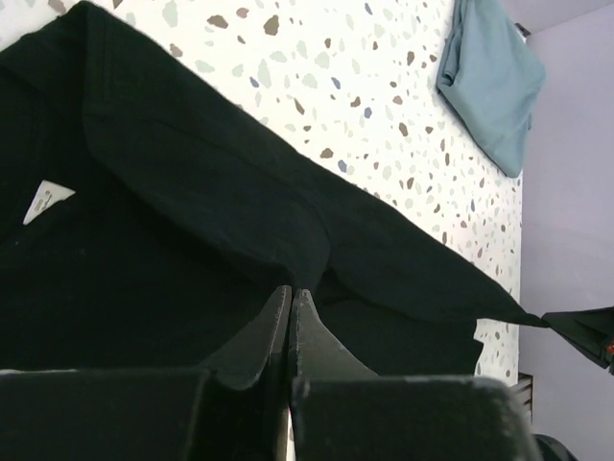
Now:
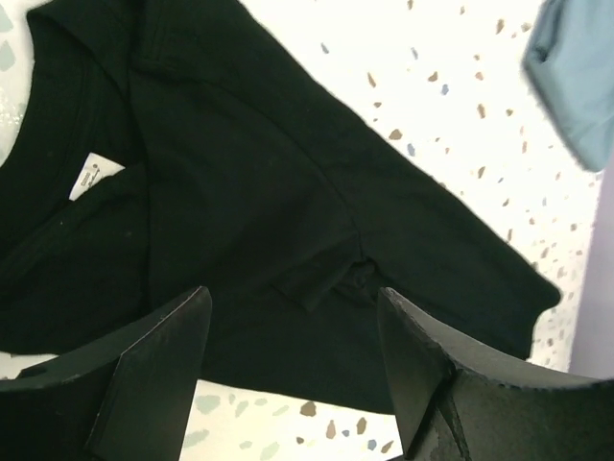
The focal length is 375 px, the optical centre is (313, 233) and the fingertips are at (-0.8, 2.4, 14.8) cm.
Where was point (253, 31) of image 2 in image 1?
[188, 77]
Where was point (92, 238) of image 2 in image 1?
[47, 257]
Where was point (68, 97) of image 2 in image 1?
[20, 133]
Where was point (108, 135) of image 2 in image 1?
[59, 164]
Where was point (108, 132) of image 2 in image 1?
[59, 161]
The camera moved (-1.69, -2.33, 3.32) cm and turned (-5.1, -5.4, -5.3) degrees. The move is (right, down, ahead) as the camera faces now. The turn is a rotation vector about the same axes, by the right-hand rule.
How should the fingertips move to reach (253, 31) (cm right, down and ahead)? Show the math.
Same point in image 1: (188, 77)
Lens distortion: small
Without the rotation = (188, 77) rotated by (5.1, 5.4, 5.3) degrees = (238, 31)
Disparity in x = 238 - 253 = -15 px
Pixels from centre = 238 - 313 = -75 px
Depth = (focal length × move right - pixels from centre × move ahead) / disparity = (375 × (-1.69) - (-75) × 3.32) / (-15) = (-633.75 - (-249)) / (-15) = -384.75 / (-15) = 25.6 cm
Right of the camera ≈ -4.1 cm
Down from the camera ≈ -13.9 cm
From the fingertips = (right, down, depth) - fingertips = (-4.1, -13.9, 25.6) - (-0.8, 2.4, 14.8) = (-3.3, -16.3, 10.8) cm
Between the fingers? no
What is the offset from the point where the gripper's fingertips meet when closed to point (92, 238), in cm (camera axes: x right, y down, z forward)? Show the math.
Same point in image 1: (47, 257)
Lens distortion: small
Without the rotation = (47, 257) rotated by (5.1, 5.4, 5.3) degrees = (97, 202)
Disparity in y = 202 - 238 = -36 px
Pixels from centre = 202 - 233 = -31 px
Depth = (focal length × move down - pixels from centre × move ahead) / disparity = (375 × (-2.33) - (-31) × 3.32) / (-36) = (-873.75 - (-102.92)) / (-36) = -770.83 / (-36) = 21.4 cm
Right of the camera = (x - centre x) × depth / focal length = (92 - 313) × 21.4 / 375 = -12.6 cm
Down from the camera = (y - centre y) × depth / focal length = (238 - 233) × 21.4 / 375 = 0.3 cm
From the fingertips = (right, down, depth) - fingertips = (-12.6, 0.3, 21.4) - (-0.8, 2.4, 14.8) = (-11.8, -2.1, 6.6) cm
Between the fingers? no
